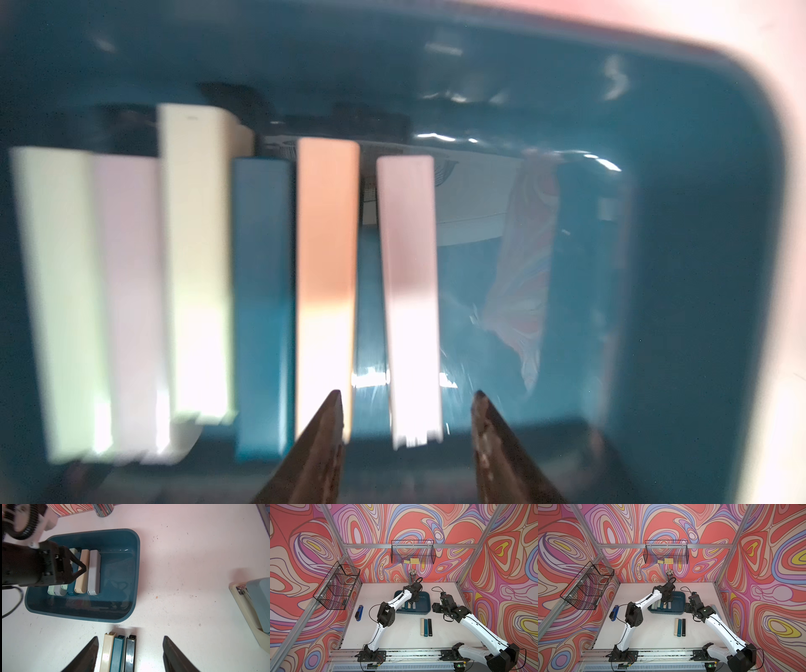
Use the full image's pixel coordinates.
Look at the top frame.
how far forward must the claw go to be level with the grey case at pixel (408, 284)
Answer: Still 2.1 in.
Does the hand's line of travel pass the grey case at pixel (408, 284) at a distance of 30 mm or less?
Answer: yes
